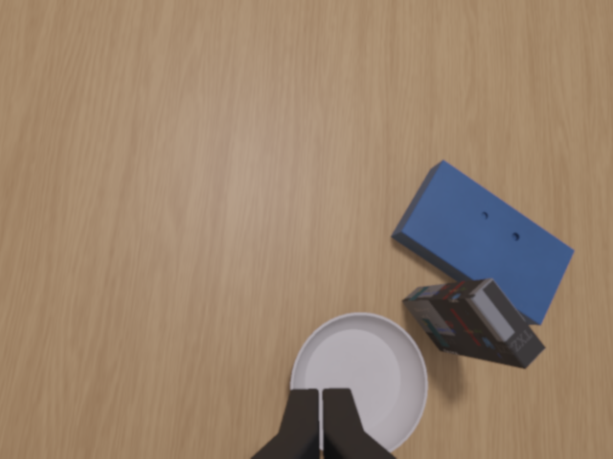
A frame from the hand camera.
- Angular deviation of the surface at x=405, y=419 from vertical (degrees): 28°
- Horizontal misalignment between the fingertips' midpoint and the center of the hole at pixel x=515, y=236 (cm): 21 cm
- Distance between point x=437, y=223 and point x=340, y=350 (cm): 12 cm
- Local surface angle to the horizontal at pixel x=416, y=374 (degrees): 63°
